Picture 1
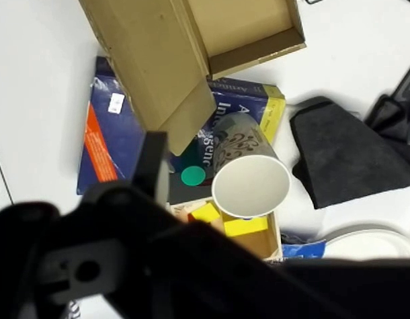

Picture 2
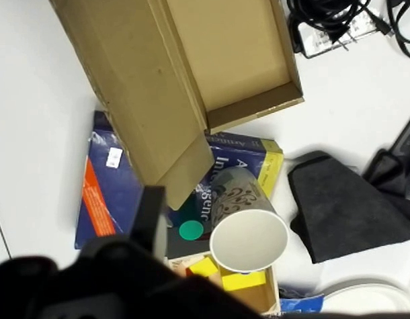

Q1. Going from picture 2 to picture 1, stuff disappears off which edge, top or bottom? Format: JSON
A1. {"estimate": "top"}

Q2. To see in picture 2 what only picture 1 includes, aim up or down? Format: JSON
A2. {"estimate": "down"}

